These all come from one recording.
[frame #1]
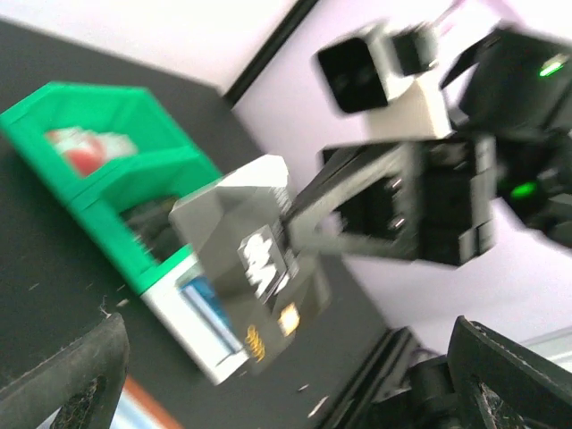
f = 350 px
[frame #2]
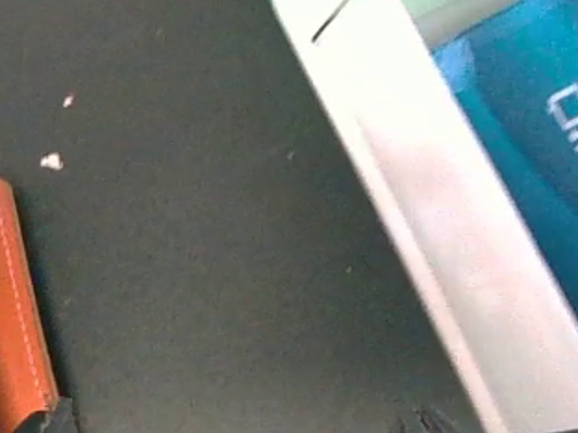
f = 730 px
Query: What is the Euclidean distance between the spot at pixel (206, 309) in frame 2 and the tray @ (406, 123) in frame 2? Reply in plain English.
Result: The distance separating the spot at pixel (206, 309) in frame 2 and the tray @ (406, 123) in frame 2 is roughly 74 mm.
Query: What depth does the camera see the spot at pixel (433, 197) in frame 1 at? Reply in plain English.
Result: Measured from the camera, the spot at pixel (433, 197) in frame 1 is 188 mm away.
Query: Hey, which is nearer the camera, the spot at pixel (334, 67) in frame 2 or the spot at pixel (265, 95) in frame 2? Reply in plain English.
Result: Weighing the spot at pixel (334, 67) in frame 2 against the spot at pixel (265, 95) in frame 2 for camera distance, the nearer is the spot at pixel (334, 67) in frame 2.
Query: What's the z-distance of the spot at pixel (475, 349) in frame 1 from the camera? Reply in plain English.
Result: The camera's distance to the spot at pixel (475, 349) in frame 1 comes out to 81 mm.
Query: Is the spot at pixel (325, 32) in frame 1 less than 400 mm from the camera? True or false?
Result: false
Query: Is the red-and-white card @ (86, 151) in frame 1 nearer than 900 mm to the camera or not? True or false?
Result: true
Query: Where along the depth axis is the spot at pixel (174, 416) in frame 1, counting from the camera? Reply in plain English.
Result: By my estimate, the spot at pixel (174, 416) in frame 1 is 326 mm from the camera.
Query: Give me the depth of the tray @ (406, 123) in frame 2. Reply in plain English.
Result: From where the picture was taken, the tray @ (406, 123) in frame 2 is about 140 mm away.
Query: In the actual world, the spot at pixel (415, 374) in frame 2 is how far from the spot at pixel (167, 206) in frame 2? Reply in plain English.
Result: The actual distance between the spot at pixel (415, 374) in frame 2 and the spot at pixel (167, 206) in frame 2 is close to 75 mm.
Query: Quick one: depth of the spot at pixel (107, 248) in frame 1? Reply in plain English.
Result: The image puts the spot at pixel (107, 248) in frame 1 at a depth of 360 mm.
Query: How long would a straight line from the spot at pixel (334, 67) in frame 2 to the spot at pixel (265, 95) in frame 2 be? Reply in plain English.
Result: The distance from the spot at pixel (334, 67) in frame 2 to the spot at pixel (265, 95) in frame 2 is 41 mm.
